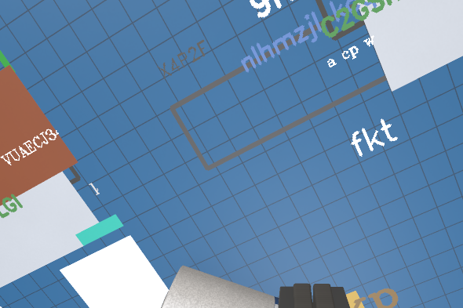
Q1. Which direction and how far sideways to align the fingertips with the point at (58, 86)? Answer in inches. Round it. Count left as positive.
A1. +4

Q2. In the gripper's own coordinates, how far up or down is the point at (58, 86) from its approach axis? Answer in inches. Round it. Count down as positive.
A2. -3

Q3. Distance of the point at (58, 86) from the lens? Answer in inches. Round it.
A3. 6

